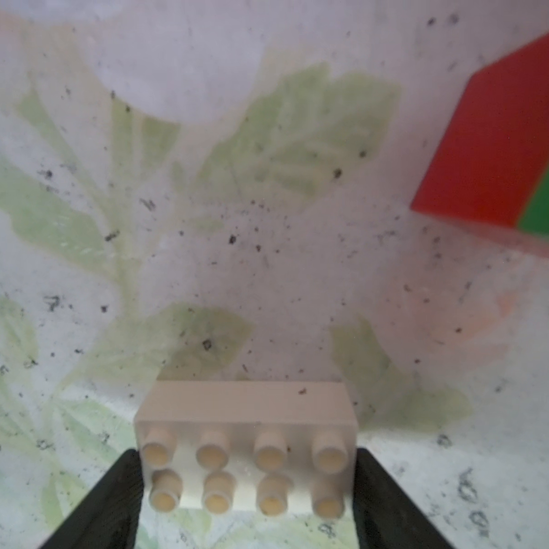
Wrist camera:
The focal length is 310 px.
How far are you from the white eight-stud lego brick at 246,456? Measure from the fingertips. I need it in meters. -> 0.009m
